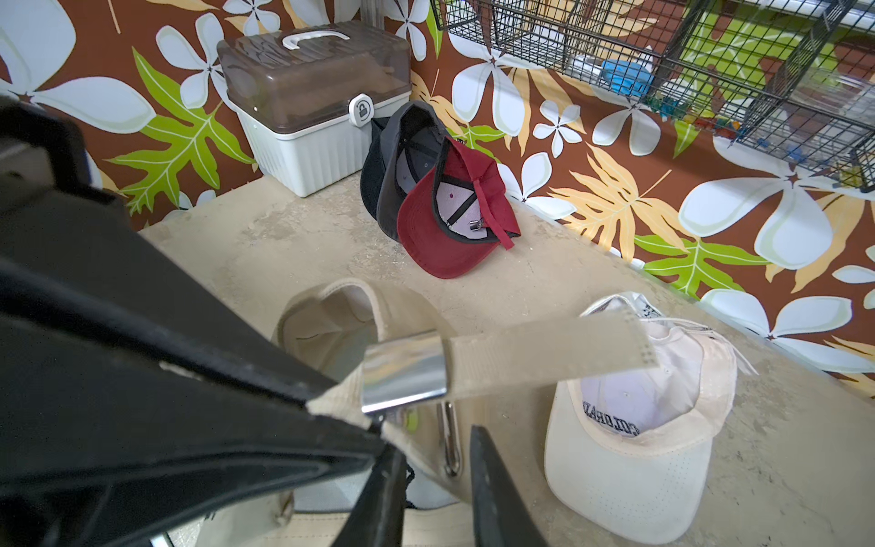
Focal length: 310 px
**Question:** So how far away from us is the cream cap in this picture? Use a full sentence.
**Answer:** In this image, the depth of the cream cap is roughly 35.3 centimetres.

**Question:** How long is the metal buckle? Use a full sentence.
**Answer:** From one end to the other, the metal buckle is roughly 2.0 centimetres.

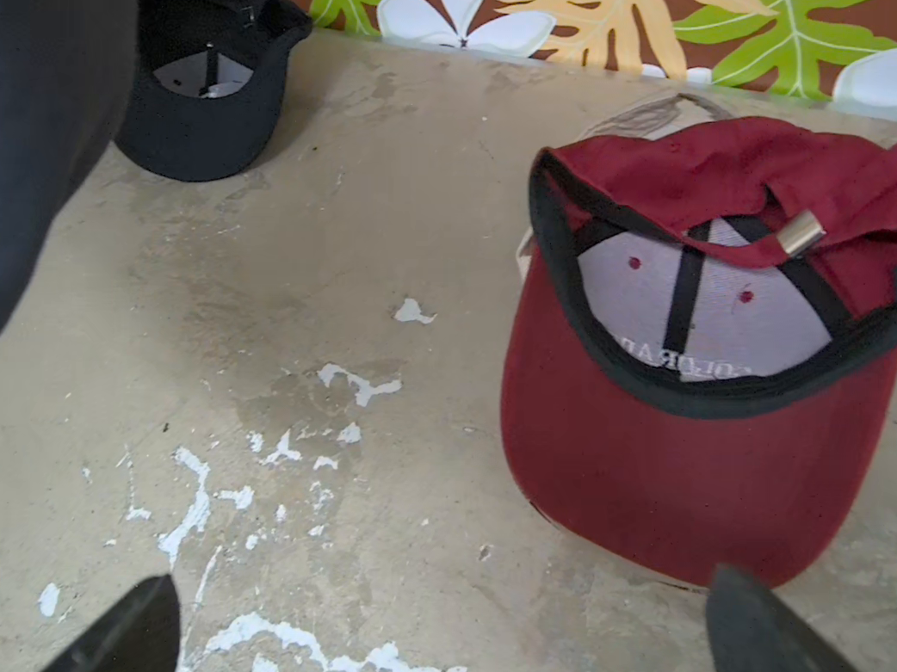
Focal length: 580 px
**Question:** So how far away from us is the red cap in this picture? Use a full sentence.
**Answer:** In this image, the depth of the red cap is roughly 28.6 centimetres.

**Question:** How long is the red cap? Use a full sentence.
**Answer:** From one end to the other, the red cap is roughly 23.8 centimetres.

